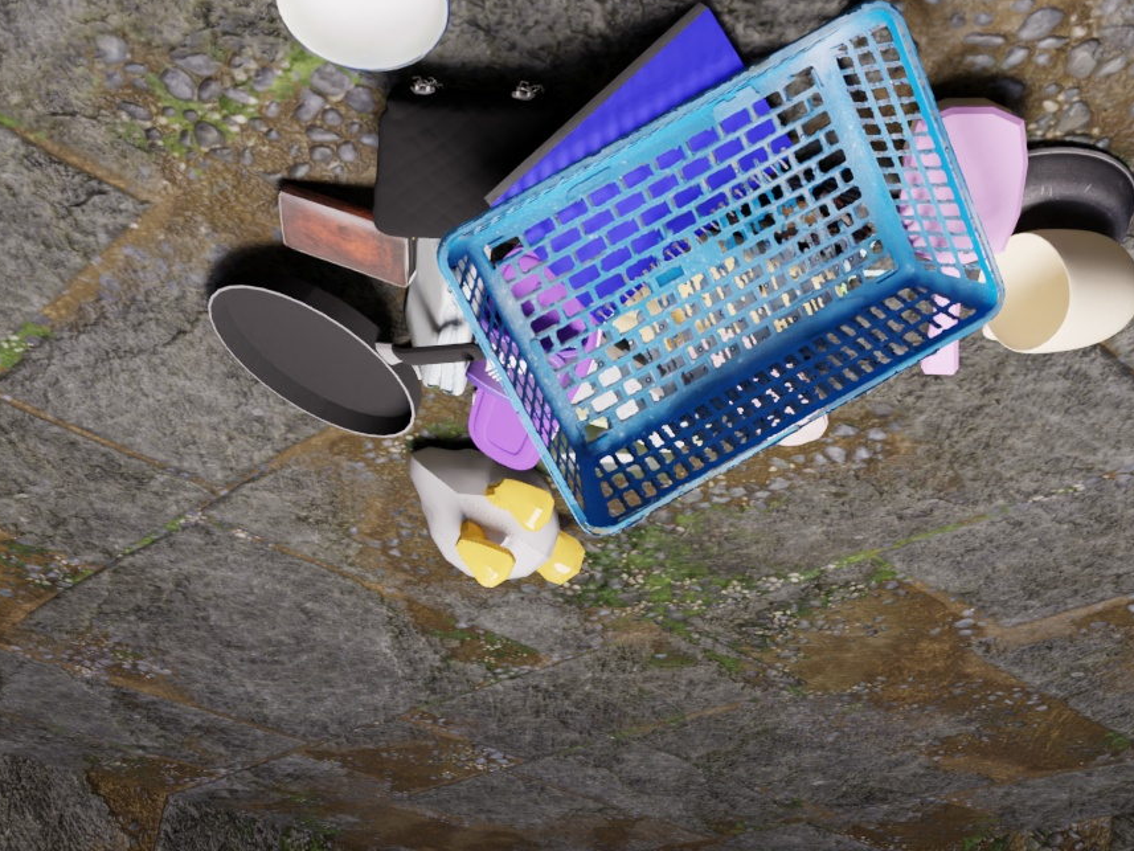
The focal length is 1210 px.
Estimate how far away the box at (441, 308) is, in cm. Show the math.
Edges: (419, 238), (453, 395)
Real size ≈ 14.5 cm
Size in pixels = √((453 - 419)² + (395 - 238)²) = 161 px
Depth = focal length · real size / size in pixels = 1210 · 14.5 / 161 = 109.0 cm
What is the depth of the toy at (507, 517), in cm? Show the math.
Edges: (411, 453), (578, 571)
Real size ≈ 23.6 cm
Size in pixels = √((578 - 411)² + (571 - 453)²) = 204 px
Depth = focal length · real size / size in pixels = 1210 · 23.6 / 204 = 140.0 cm
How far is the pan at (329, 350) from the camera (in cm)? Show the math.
Edges: (209, 298), (482, 357)
Real size ≈ 25.9 cm
Size in pixels = √((482 - 209)² + (357 - 298)²) = 279 px
Depth = focal length · real size / size in pixels = 1210 · 25.9 / 279 = 112.3 cm
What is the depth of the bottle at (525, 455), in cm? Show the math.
Edges: (473, 412), (630, 461)
Real size ≈ 17.9 cm
Size in pixels = √((630 - 473)² + (461 - 412)²) = 164 px
Depth = focal length · real size / size in pixels = 1210 · 17.9 / 164 = 132.1 cm
